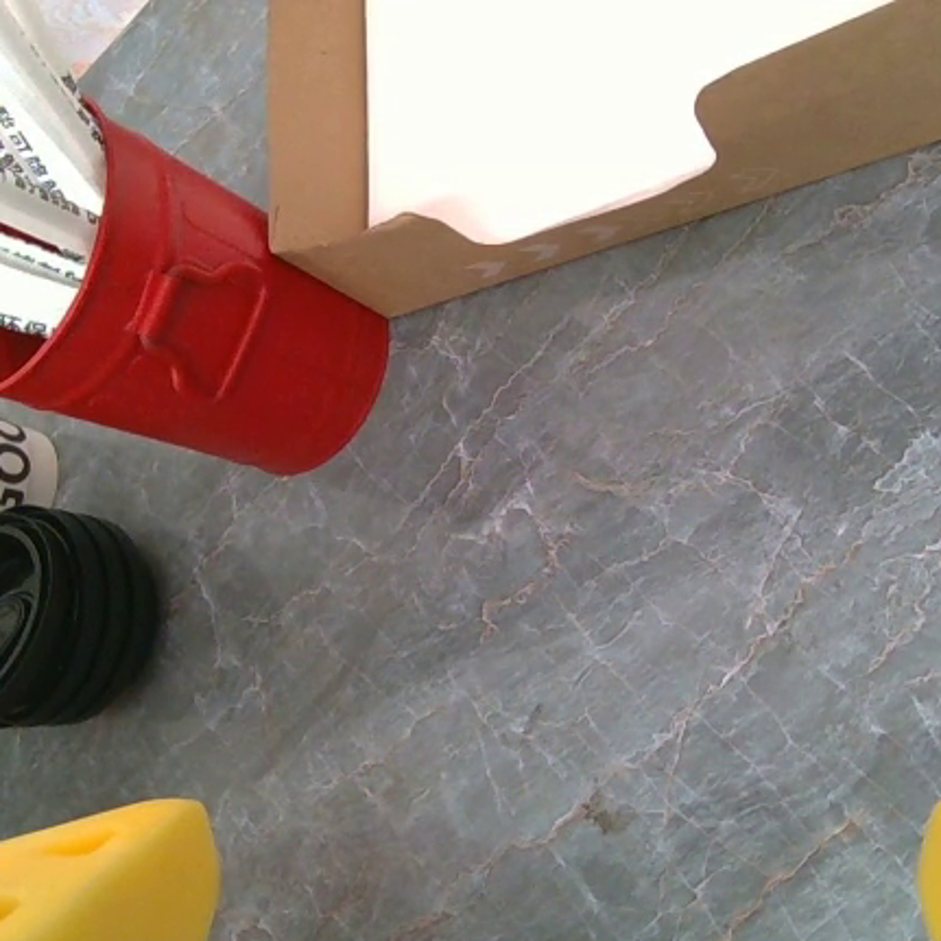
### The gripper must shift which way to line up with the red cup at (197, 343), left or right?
left

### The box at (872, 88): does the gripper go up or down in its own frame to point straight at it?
up

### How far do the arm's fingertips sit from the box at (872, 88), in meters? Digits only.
0.198

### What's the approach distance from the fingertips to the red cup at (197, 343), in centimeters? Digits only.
18.1

